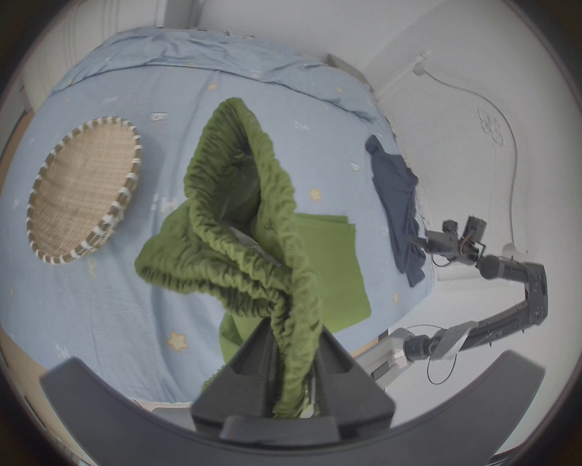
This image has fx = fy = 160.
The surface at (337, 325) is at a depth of 307 mm.
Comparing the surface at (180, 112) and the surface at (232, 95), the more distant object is the surface at (232, 95).
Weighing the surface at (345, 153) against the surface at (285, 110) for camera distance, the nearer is the surface at (285, 110).
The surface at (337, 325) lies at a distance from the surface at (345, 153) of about 525 mm.
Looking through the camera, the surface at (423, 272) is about 533 mm away.
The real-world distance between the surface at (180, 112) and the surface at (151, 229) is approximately 301 mm.
